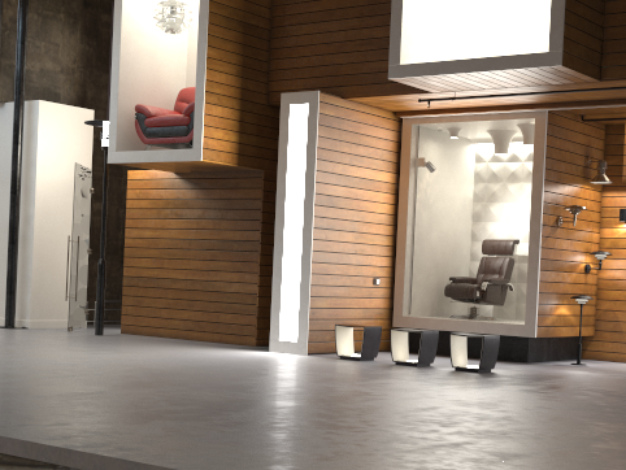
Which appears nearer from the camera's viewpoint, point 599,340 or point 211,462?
point 211,462

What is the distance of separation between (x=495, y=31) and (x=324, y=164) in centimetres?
252

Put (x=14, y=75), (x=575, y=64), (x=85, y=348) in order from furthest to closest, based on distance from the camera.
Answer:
(x=14, y=75), (x=85, y=348), (x=575, y=64)

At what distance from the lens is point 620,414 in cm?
854

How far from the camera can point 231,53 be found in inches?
552

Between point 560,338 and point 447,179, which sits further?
point 447,179

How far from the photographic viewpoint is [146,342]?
1440 cm

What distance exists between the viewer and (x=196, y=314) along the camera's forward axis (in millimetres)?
15113

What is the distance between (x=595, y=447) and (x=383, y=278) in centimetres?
797

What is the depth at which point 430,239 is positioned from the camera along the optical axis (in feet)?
49.8

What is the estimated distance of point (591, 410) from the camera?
8.72 m

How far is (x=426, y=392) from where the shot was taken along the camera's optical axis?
9.55 m

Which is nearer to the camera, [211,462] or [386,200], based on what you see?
[211,462]

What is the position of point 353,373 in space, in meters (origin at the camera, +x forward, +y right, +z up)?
(11.16, 0.40, -1.35)

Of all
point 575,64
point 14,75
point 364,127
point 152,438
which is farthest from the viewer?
point 14,75

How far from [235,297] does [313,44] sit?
3323mm

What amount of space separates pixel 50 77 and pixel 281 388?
952cm

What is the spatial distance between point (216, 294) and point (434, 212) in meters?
3.07

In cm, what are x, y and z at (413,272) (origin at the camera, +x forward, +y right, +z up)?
(1486, 130, -48)

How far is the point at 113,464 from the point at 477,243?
10946 millimetres

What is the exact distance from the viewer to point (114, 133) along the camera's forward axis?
1454 centimetres

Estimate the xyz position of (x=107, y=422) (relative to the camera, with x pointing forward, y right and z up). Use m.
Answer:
(6.81, -1.23, -1.12)

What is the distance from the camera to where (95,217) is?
18.1 metres
